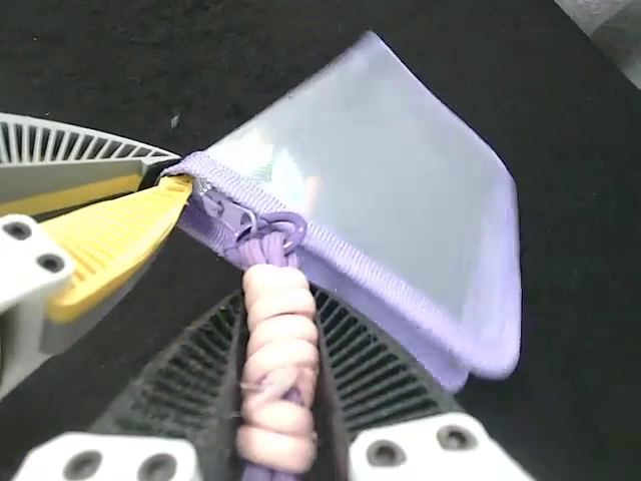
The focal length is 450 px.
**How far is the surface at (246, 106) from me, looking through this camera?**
Somewhere near 0.286 m.

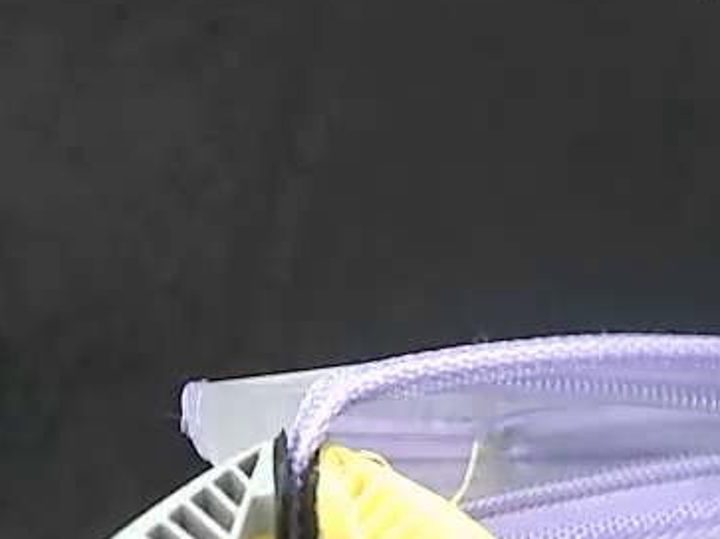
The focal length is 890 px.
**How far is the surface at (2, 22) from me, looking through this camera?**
Somewhere near 0.371 m.

